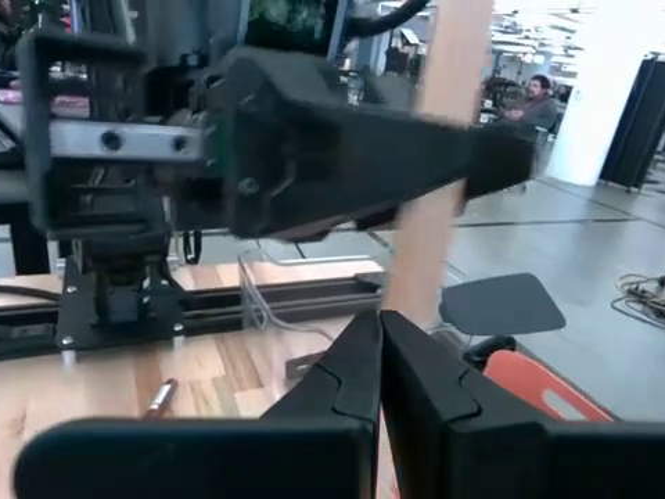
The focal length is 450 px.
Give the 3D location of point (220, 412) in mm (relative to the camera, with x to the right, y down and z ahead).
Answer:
(-105, 153, 422)

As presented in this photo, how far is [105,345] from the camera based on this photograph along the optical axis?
0.468m

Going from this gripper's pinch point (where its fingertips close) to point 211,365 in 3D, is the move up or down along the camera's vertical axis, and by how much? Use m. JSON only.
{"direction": "down", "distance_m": 0.105}

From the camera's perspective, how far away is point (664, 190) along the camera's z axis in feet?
16.612

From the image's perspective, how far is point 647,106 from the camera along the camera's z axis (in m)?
4.898

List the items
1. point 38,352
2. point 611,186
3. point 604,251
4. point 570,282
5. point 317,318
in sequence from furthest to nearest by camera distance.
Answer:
point 611,186, point 604,251, point 570,282, point 317,318, point 38,352

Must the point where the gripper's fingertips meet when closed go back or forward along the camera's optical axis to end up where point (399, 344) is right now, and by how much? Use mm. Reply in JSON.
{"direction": "back", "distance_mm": 26}

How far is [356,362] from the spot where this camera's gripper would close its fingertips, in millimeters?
35

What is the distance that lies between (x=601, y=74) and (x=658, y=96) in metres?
0.627

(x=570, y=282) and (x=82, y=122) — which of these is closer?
(x=82, y=122)

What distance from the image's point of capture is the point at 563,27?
16.479ft

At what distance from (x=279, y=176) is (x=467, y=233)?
3691 millimetres

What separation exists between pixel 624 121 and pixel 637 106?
0.650 feet

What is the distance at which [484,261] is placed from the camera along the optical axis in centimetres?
315.5

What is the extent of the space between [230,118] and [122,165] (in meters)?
0.038

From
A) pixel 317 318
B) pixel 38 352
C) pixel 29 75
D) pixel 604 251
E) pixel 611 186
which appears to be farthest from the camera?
pixel 611 186

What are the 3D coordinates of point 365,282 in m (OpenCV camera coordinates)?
(0.049, 0.049, 0.680)

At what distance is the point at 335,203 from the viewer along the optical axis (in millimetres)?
126

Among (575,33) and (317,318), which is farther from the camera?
(575,33)

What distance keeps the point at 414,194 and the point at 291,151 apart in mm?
43

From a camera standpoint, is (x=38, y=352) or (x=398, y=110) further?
(x=38, y=352)

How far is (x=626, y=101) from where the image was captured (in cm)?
502.1

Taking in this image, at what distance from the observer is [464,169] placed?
0.345 ft

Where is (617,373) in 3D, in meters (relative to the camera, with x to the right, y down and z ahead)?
(1.381, 0.602, 2.151)

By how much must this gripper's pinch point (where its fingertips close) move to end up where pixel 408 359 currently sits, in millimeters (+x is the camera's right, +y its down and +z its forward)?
(1, 0, -33)

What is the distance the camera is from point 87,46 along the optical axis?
124 mm

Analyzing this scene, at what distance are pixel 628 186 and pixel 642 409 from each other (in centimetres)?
411.8
